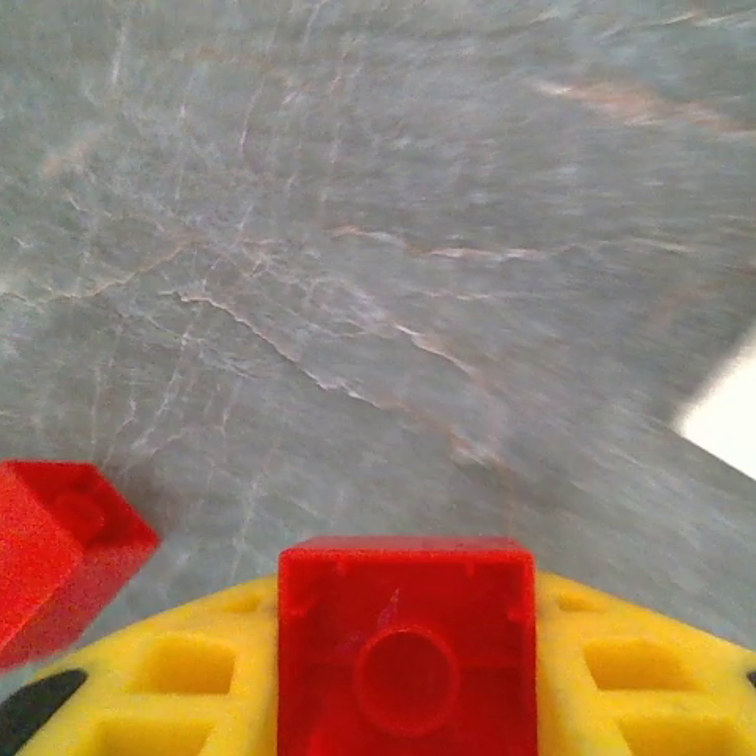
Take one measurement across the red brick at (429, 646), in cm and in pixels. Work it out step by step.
Actual span: about 3.0 cm
Edges: (279, 646), (536, 646)
Span in the image = 536 - 279 = 257 px
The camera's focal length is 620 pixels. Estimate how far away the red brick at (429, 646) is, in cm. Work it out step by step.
Distance from the camera = focal length * actual span / span in the image = 620 * 3.0 / 257 = 7.2 cm
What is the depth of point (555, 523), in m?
0.15
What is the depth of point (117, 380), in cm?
17.4
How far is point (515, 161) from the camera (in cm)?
16.8
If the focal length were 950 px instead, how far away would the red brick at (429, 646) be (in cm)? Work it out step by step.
Distance from the camera = focal length * actual span / span in the image = 950 * 3.0 / 257 = 11.1 cm
